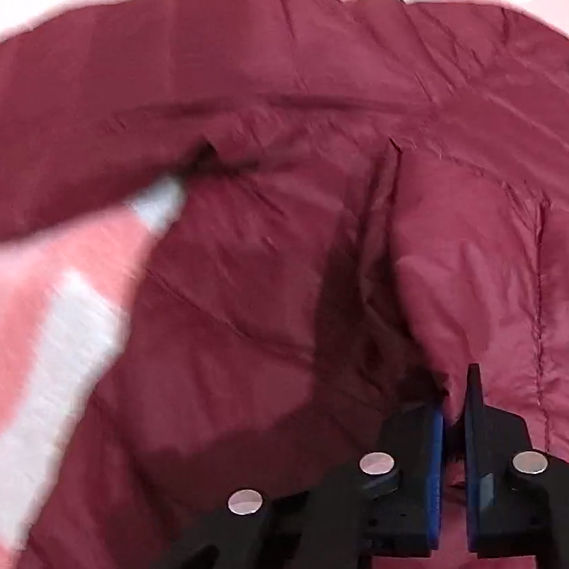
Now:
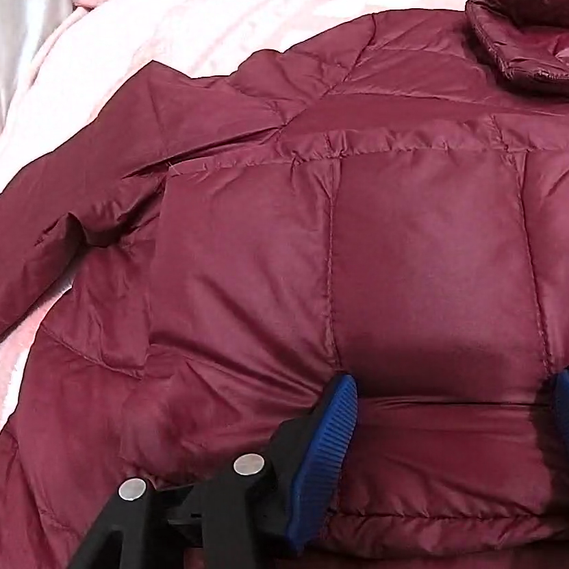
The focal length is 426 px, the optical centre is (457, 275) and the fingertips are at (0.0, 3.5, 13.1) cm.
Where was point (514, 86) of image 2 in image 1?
out of view
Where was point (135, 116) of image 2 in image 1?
[259, 18]
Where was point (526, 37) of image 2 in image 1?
out of view
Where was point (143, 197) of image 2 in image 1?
[279, 136]
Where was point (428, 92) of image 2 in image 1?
[552, 130]
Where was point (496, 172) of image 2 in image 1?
out of view
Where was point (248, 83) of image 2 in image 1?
[382, 33]
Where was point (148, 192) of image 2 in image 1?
[287, 133]
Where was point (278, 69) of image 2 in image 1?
[413, 30]
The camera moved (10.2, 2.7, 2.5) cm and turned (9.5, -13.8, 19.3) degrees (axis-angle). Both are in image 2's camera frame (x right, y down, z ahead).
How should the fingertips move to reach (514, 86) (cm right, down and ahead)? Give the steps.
Match in image 1: out of view, so can't triangulate
Estimated depth ~ 21.5 cm
Right of the camera ~ 3.1 cm
Down from the camera ~ -10.3 cm
From the fingertips = (right, down, depth) - fingertips = (3.1, -10.3, 21.5) - (0.0, 3.5, 13.1) = (3.1, -13.8, 8.4) cm
Between the fingers? no
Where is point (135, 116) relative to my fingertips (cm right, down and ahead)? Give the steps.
Match in image 1: (259, 18)
Lens distortion: too large to triangulate
Estimated depth ~ 18.5 cm
Right of the camera ~ -19.1 cm
Down from the camera ~ -9.4 cm
From the fingertips = (right, down, depth) - fingertips = (-19.1, -9.4, 18.5) - (0.0, 3.5, 13.1) = (-19.1, -12.9, 5.4) cm
Between the fingers? no
